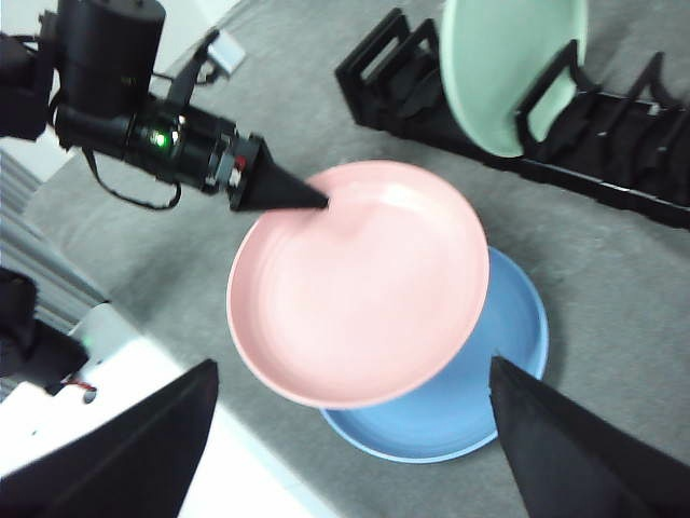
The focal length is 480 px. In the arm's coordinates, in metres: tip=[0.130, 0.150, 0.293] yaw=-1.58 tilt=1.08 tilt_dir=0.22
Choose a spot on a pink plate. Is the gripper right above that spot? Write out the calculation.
Pink plate: at (356, 297)
Going straight down, the gripper lands: below the picture
Gap right in the picture ≈ -0.074 m
Gap up in the picture ≈ 0.150 m
Picture right, in the arm's axes = (cos(yaw), sin(yaw)) = (cos(-1.58), sin(-1.58)) = (-0.009, -1.000)
Picture up, in the arm's axes = (-sin(yaw), cos(yaw)) = (1.000, -0.009)
Move = gap right × picture right + gap up × picture up = -0.074 × (-0.009, -1.000) + 0.150 × (1.000, -0.009) = (0.151, 0.073) m
New position = tip + move = (0.130, 0.150) + (0.151, 0.073) = (0.281, 0.223) m
Length of the move = √(0.151² + 0.073²) = 0.168 m
Lined up (within 0.02 m)? 0.168 ≥ 0.02, so no
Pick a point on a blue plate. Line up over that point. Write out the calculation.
Blue plate: at (439, 421)
Going straight down, the gripper lands: below the picture
Gap right in the picture ≈ -0.038 m
Gap up in the picture ≈ 0.079 m
Picture right, in the arm's axes = (cos(yaw), sin(yaw)) = (cos(-1.58), sin(-1.58)) = (-0.009, -1.000)
Picture up, in the arm's axes = (-sin(yaw), cos(yaw)) = (1.000, -0.009)
Move = gap right × picture right + gap up × picture up = -0.038 × (-0.009, -1.000) + 0.079 × (1.000, -0.009) = (0.079, 0.037) m
New position = tip + move = (0.130, 0.150) + (0.079, 0.037) = (0.209, 0.187) m
Length of the move = √(0.079² + 0.037²) = 0.087 m
Lined up before moving (within 0.02 m)? 0.087 ≥ 0.02, so no
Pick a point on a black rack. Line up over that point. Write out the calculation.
Black rack: at (617, 150)
Going straight down, the gripper lands: below the picture
Gap right in the picture ≈ 0.148 m
Gap up in the picture ≈ 0.284 m
Picture right, in the arm's axes = (cos(yaw), sin(yaw)) = (cos(-1.58), sin(-1.58)) = (-0.009, -1.000)
Picture up, in the arm's axes = (-sin(yaw), cos(yaw)) = (1.000, -0.009)
Move = gap right × picture right + gap up × picture up = 0.148 × (-0.009, -1.000) + 0.284 × (1.000, -0.009) = (0.283, -0.151) m
New position = tip + move = (0.130, 0.150) + (0.283, -0.151) = (0.413, -0.001) m
Length of the move = √(0.283² + (-0.151)²) = 0.321 m
Lined up before moving (within 0.02 m)? 0.321 ≥ 0.02, so no
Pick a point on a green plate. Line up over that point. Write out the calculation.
Green plate: at (499, 43)
Going straight down, the gripper lands: below the picture
Gap right in the picture ≈ 0.075 m
Gap up in the picture ≈ 0.366 m
Picture right, in the arm's axes = (cos(yaw), sin(yaw)) = (cos(-1.58), sin(-1.58)) = (-0.009, -1.000)
Picture up, in the arm's axes = (-sin(yaw), cos(yaw)) = (1.000, -0.009)
Move = gap right × picture right + gap up × picture up = 0.075 × (-0.009, -1.000) + 0.366 × (1.000, -0.009) = (0.365, -0.078) m
New position = tip + move = (0.130, 0.150) + (0.365, -0.078) = (0.495, 0.072) m
Length of the move = √(0.365² + (-0.078)²) = 0.373 m
Lined up before moving (within 0.02 m)? 0.373 ≥ 0.02, so no
